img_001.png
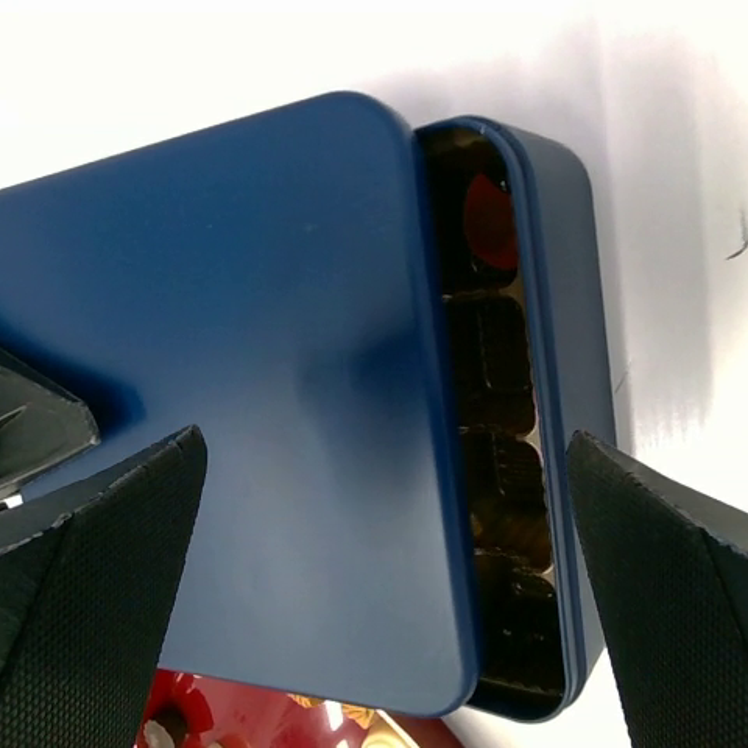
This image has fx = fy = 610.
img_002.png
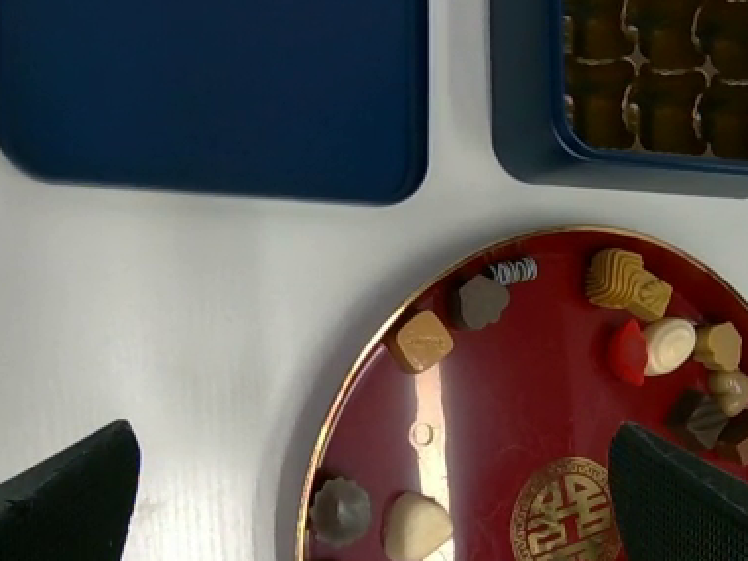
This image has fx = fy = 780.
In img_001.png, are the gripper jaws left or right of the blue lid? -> Right.
